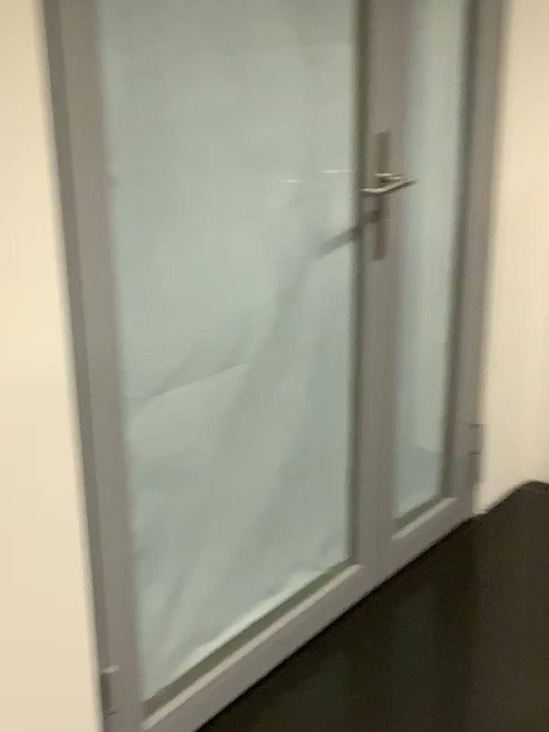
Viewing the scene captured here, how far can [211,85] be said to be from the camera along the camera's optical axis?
2.00 m

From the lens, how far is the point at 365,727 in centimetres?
228

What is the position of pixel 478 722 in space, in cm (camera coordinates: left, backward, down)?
(-42, -230, 74)

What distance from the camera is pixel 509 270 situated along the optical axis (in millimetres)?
3001

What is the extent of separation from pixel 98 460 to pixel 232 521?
0.53 meters

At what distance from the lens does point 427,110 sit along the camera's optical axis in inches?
101

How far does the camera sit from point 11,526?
5.67ft

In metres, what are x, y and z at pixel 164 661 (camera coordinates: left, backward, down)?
(0.22, -2.22, 0.60)

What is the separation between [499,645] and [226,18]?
1.51 metres

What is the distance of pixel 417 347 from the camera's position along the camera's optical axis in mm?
2852

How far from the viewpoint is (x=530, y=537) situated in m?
3.04

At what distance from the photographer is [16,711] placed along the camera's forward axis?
5.96 ft

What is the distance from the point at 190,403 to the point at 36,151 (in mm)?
643

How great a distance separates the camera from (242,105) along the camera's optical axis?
2067 millimetres

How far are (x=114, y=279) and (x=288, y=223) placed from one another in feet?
1.60

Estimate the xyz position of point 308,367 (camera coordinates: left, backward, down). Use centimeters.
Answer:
(-8, -241, 0)
